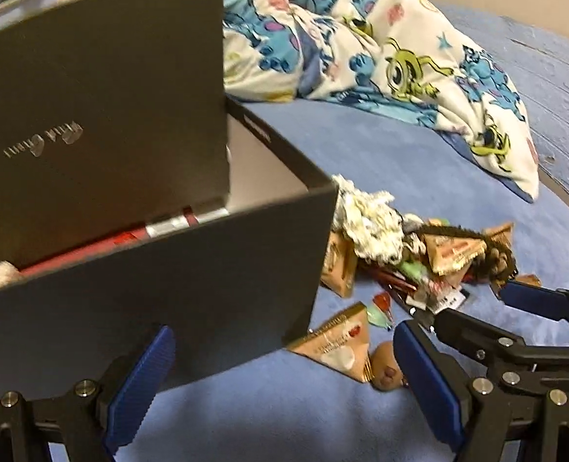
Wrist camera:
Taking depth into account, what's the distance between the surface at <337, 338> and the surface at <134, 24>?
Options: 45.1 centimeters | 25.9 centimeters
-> 25.9 centimeters
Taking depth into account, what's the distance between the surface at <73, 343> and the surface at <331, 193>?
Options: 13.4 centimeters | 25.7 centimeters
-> 13.4 centimeters
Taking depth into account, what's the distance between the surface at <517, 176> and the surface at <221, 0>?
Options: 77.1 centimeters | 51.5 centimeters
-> 51.5 centimeters
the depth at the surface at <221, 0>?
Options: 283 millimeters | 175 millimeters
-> 175 millimeters
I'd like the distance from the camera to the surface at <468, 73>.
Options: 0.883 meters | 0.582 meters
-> 0.582 meters
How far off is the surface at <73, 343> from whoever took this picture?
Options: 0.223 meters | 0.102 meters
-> 0.102 meters
